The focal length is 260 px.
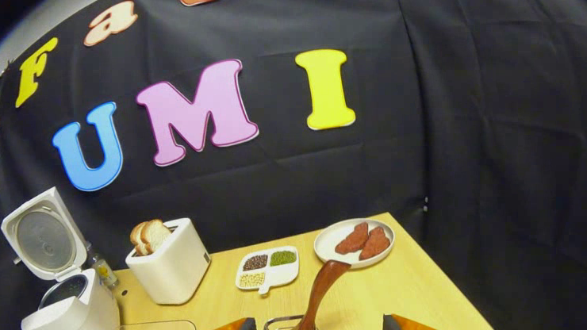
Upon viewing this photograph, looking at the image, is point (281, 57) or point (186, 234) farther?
point (281, 57)

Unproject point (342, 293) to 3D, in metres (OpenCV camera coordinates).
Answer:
(0.090, 0.273, 0.417)

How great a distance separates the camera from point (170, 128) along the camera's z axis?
0.73m

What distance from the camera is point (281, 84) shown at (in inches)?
29.40

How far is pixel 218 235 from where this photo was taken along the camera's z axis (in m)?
0.81

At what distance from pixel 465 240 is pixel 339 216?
47.9 centimetres

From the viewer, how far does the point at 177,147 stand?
29.39 inches

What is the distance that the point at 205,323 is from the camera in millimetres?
405

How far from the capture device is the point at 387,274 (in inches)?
17.10

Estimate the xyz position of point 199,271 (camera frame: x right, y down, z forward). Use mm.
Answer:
(-255, 305, 582)

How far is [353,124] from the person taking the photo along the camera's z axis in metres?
0.79

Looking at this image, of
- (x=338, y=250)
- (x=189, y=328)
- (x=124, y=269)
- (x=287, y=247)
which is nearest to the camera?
(x=189, y=328)

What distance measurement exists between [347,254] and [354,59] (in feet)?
2.20

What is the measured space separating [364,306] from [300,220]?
479 millimetres

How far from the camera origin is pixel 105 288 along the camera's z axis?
43.6 cm

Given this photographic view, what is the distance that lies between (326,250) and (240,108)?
0.52 meters

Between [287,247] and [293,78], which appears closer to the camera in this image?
[287,247]
